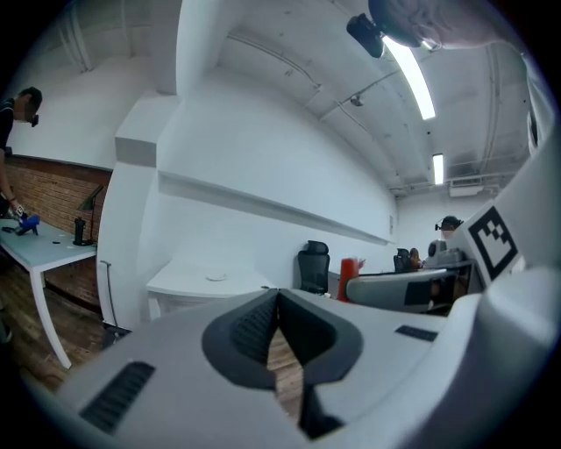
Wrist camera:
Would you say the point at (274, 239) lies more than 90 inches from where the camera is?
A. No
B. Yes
A
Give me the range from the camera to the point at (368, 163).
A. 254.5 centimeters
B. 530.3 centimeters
A
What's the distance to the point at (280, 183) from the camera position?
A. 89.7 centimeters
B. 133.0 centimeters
B
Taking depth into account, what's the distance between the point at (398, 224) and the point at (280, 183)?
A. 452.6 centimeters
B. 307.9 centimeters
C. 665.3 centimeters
A
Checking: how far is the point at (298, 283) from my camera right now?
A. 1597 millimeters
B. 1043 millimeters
A
